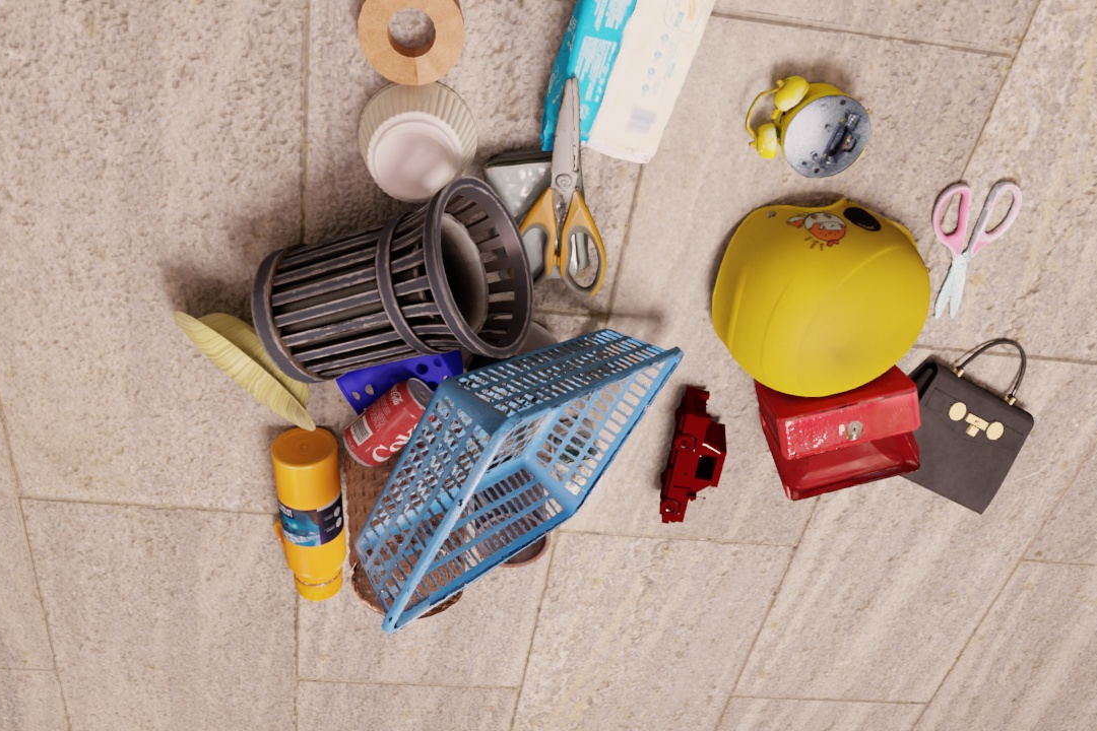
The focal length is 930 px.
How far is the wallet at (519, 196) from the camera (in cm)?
93.5
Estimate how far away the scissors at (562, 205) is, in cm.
88.0
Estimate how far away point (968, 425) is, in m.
1.086
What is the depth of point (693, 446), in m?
1.088
